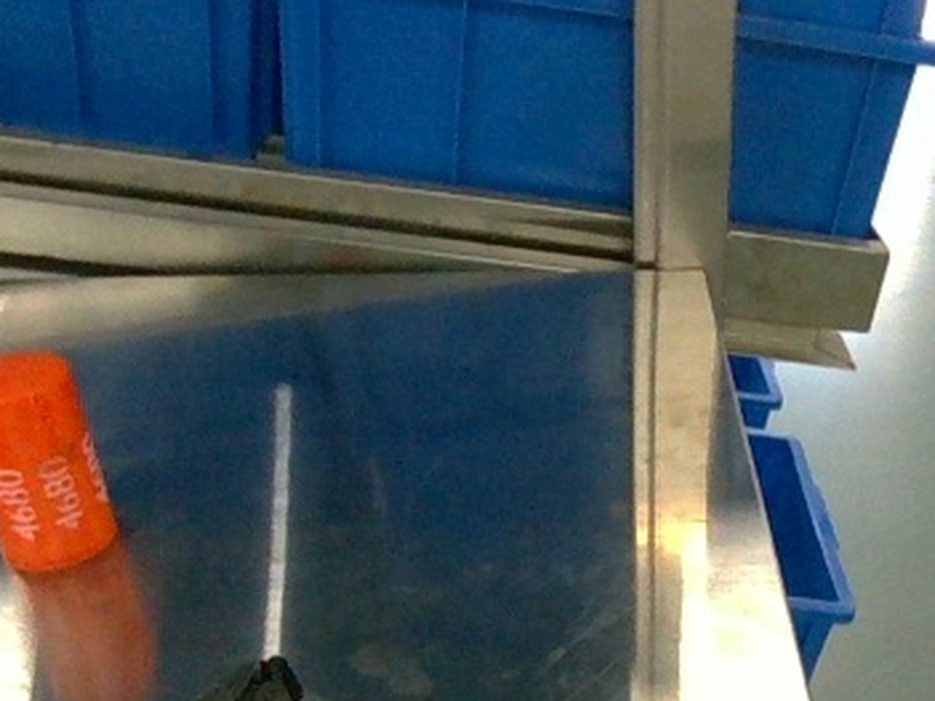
The side of the gripper that the orange round capacitor at (19, 414) is on is the left.
To be level with the orange round capacitor at (19, 414), the gripper must still advance 0.29 m.
